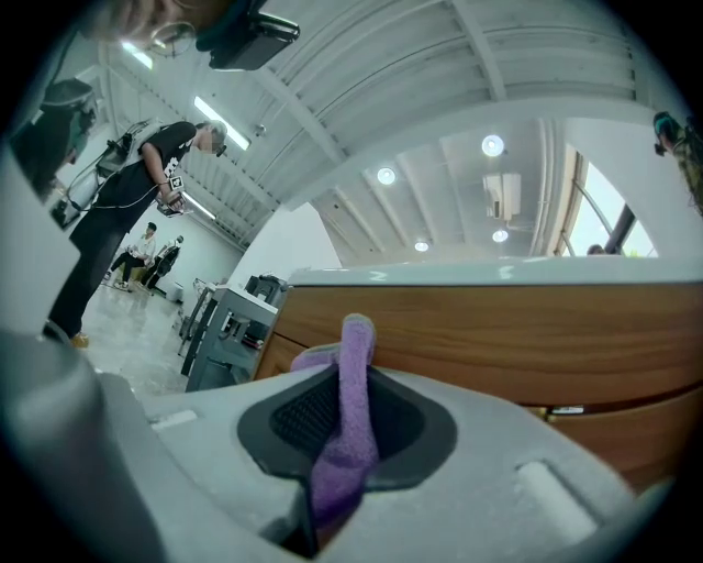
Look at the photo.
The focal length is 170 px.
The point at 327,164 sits 2.2 m from the camera.
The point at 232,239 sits 4.5 m from the camera.
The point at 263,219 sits 3.7 m from the camera.
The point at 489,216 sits 4.4 m from the camera.
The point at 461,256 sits 6.0 m from the camera.
